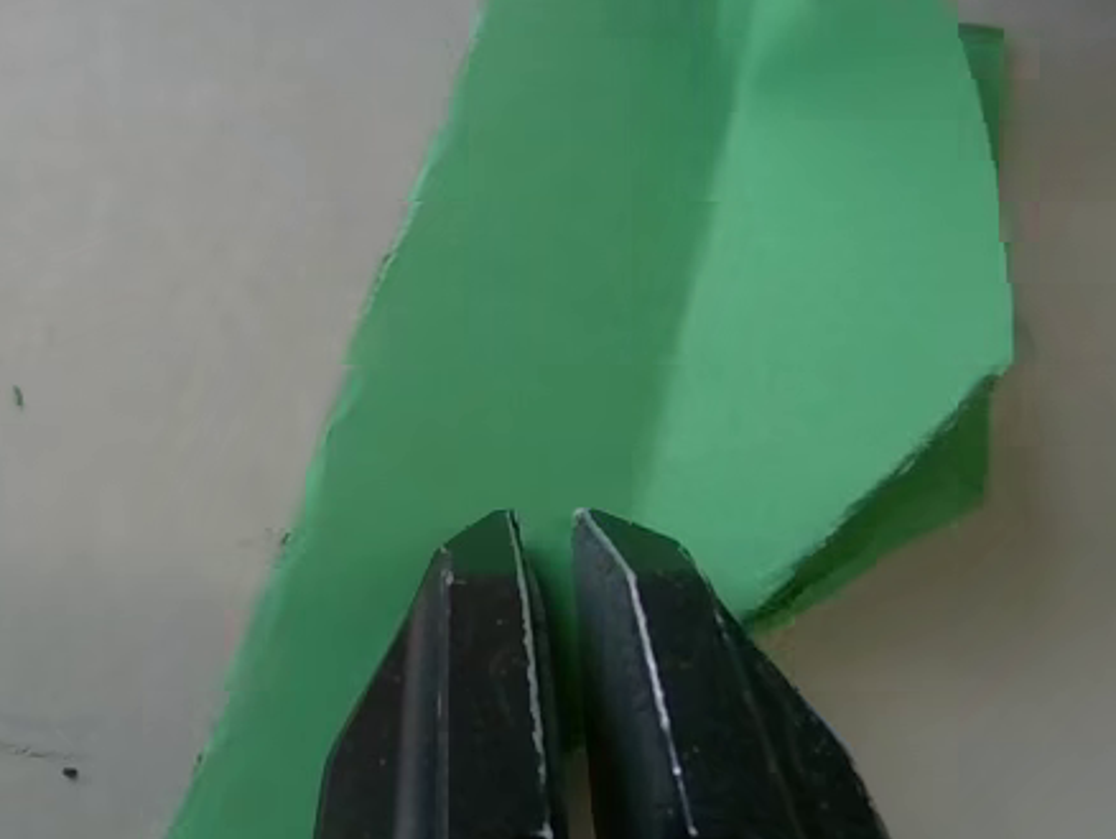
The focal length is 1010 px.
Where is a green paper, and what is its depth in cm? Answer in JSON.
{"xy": [691, 297], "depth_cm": 12.0}
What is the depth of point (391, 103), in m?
0.128
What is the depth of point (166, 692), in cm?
9.3
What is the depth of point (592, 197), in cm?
12.3
